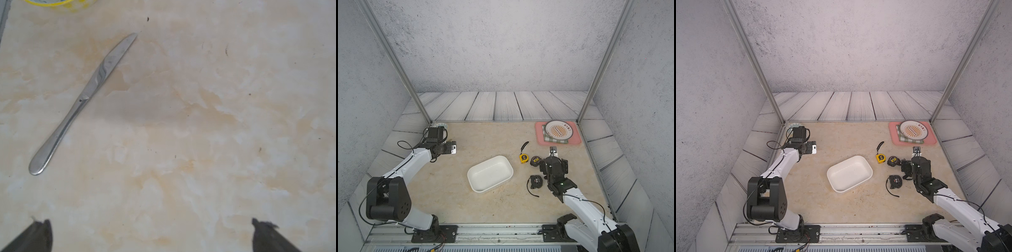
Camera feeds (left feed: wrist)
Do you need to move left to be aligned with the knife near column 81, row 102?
yes
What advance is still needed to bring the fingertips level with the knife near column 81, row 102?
15.1 centimeters
